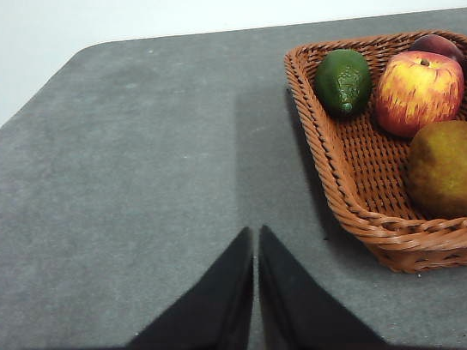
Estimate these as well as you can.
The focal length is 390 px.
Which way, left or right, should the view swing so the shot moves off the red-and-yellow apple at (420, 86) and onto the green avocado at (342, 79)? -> left
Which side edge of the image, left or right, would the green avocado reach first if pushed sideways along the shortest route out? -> right
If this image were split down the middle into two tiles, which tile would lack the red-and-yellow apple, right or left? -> left
